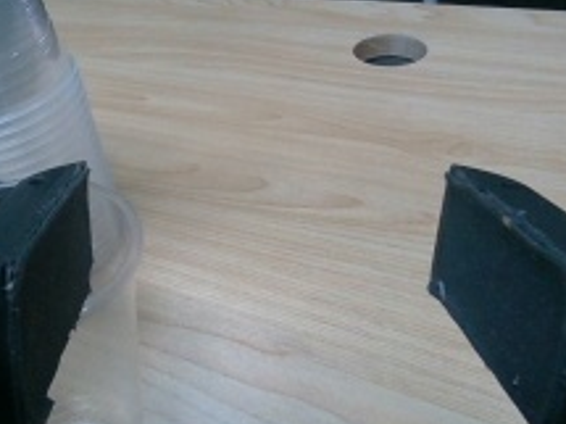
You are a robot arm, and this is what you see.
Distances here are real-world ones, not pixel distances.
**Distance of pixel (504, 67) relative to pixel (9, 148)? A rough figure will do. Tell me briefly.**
roughly 31cm

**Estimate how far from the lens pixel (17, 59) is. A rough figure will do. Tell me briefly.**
20cm.

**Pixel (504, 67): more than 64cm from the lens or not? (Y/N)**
N.

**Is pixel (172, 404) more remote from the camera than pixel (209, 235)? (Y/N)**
N.

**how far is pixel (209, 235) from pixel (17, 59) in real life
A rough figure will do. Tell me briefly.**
Straight line: 12cm.

